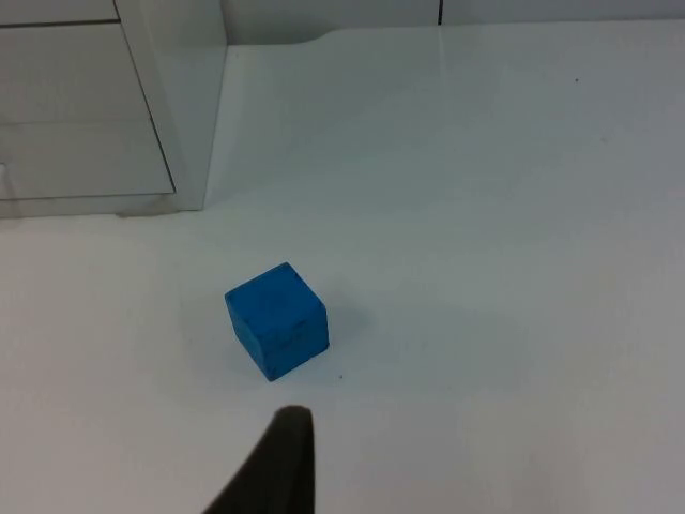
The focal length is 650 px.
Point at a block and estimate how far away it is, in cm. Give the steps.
Location: (277, 319)
Opposite edges: (254, 277), (304, 361)
Apparent size = √((304 − 254)² + (361 − 277)²) = 98 px
True size ≈ 6.7 cm
Depth = focal length × true size / apparent size = 650 × 6.7 / 98 = 44.4 cm
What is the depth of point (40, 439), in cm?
42.5
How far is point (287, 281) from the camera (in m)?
0.435
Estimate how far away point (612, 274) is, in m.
0.491
